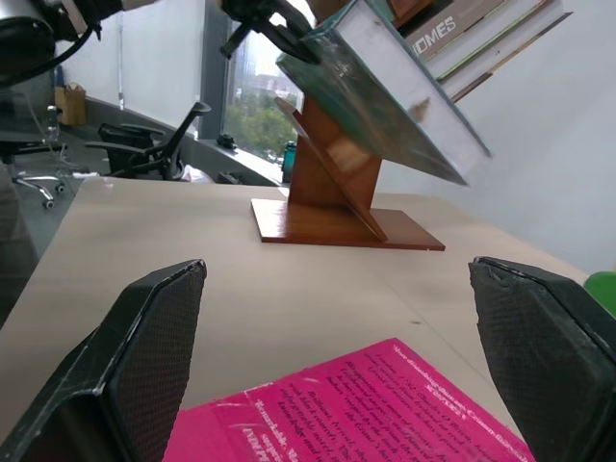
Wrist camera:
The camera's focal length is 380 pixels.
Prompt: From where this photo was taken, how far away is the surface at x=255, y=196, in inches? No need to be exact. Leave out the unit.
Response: 26

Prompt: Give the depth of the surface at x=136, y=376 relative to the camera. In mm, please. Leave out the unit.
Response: 62

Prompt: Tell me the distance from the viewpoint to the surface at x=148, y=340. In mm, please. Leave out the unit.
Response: 67

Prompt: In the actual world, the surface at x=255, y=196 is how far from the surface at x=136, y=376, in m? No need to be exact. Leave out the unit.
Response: 0.61

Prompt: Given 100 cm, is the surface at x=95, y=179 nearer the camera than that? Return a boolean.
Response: True

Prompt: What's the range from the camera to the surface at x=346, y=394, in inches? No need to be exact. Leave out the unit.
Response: 10

